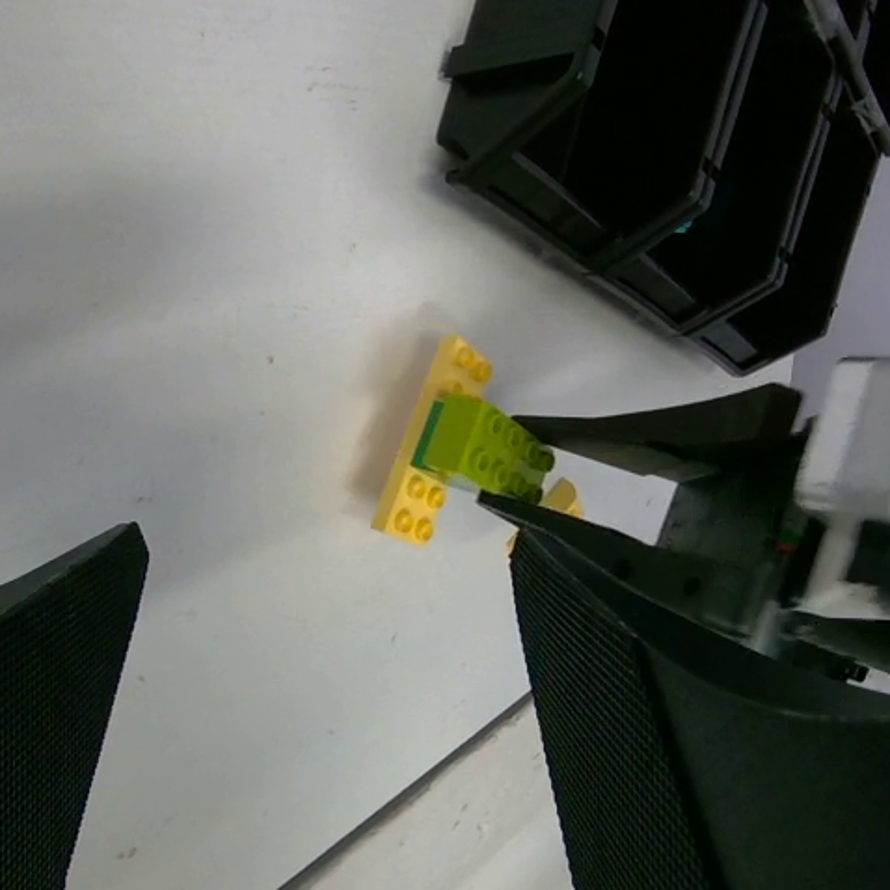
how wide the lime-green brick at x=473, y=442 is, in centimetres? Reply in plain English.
To grasp the lime-green brick at x=473, y=442, the gripper must open about 3.0 cm.
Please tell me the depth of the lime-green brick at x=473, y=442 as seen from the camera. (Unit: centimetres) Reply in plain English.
The distance between the lens and the lime-green brick at x=473, y=442 is 29.2 cm.
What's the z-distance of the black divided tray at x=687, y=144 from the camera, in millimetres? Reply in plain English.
From the lens, the black divided tray at x=687, y=144 is about 359 mm away.
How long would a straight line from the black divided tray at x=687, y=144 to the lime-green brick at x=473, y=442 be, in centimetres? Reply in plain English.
The estimated distance from the lime-green brick at x=473, y=442 to the black divided tray at x=687, y=144 is 20.2 cm.
